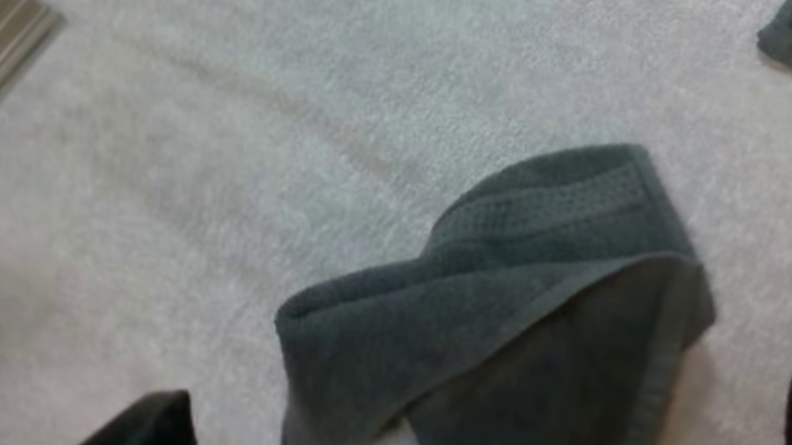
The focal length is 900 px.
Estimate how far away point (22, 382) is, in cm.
52.9
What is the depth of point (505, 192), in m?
0.522
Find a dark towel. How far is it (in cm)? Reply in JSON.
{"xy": [525, 344], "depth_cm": 46.9}
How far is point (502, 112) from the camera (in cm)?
54.7
